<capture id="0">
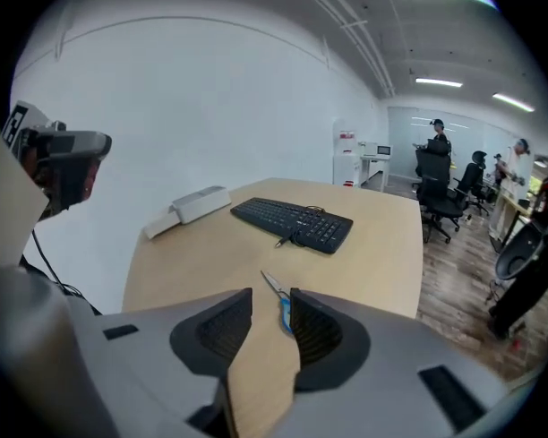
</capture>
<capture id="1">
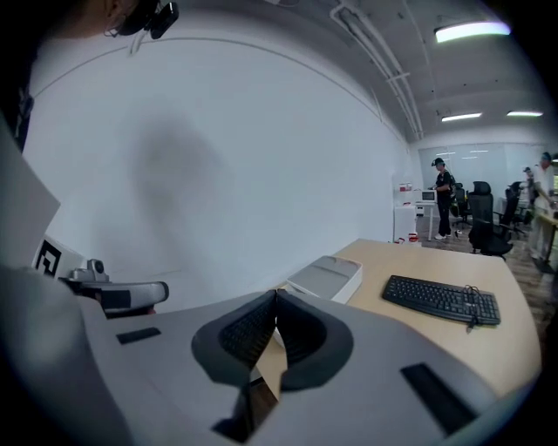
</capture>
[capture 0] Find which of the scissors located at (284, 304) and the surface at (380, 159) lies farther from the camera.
The surface at (380, 159)
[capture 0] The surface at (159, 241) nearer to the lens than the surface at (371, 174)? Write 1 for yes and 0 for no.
1
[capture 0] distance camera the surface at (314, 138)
133 cm
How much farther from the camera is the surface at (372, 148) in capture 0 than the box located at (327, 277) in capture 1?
170 cm
